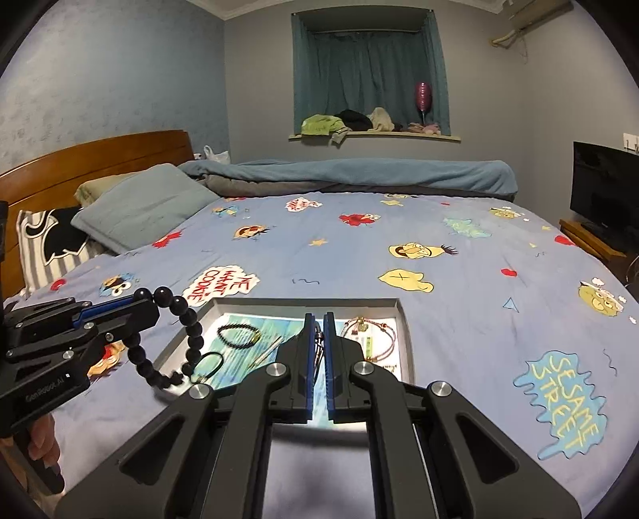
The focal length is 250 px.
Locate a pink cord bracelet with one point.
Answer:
[370, 333]

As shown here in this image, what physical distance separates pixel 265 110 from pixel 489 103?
217.2cm

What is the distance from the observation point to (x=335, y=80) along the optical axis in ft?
7.339

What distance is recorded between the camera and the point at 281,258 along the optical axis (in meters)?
0.553

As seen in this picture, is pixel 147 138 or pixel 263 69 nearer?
pixel 147 138

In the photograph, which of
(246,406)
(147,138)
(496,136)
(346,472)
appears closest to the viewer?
(246,406)

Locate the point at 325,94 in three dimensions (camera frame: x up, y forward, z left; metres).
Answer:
(1.850, 2.265, -0.101)

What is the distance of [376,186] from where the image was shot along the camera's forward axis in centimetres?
108.8

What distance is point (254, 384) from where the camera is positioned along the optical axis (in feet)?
0.231

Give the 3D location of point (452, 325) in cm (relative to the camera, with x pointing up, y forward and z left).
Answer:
(-9.0, 29.8, -19.0)

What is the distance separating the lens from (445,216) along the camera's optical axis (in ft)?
2.356

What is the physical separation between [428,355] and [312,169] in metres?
1.065

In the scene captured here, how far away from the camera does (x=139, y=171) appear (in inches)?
44.57

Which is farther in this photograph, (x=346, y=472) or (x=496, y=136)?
(x=496, y=136)

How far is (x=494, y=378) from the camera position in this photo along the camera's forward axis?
0.665ft

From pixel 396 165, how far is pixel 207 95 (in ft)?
6.150

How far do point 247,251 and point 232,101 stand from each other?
2.262m

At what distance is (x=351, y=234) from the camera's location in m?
0.646
